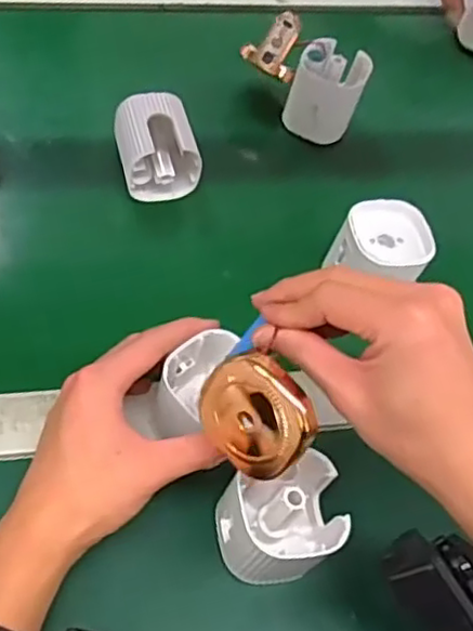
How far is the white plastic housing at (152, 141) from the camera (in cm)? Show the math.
Opposite edges: (158, 92), (158, 202)
Actual size: about 8.5 cm
Size in pixels = 202 - 92 = 110 px
Focal length: about 700 px
Distance = focal length * actual size / size in pixels = 700 * 8.5 / 110 = 54.1 cm
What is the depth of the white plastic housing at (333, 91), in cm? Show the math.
Opposite edges: (335, 39), (293, 134)
Actual size: about 8.7 cm
Size in pixels = sqrt((335 - 293)^2 + (134 - 39)^2) = 104 px
Distance = focal length * actual size / size in pixels = 700 * 8.7 / 104 = 58.6 cm
